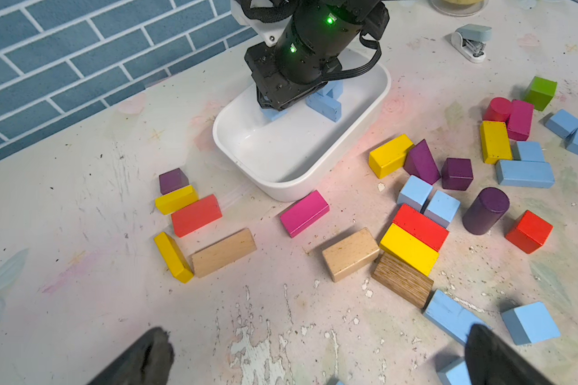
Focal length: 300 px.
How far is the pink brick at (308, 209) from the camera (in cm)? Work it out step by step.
Physical size ≈ 5.8 cm
Opposite edges: (285, 227), (323, 199)
Apparent size = √((323 − 285)² + (227 − 199)²) = 47 px
Depth = focal length × physical size / apparent size = 300 × 5.8 / 47 = 37.0 cm
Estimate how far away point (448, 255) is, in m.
0.350
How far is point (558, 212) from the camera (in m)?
0.367
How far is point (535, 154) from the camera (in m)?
0.393
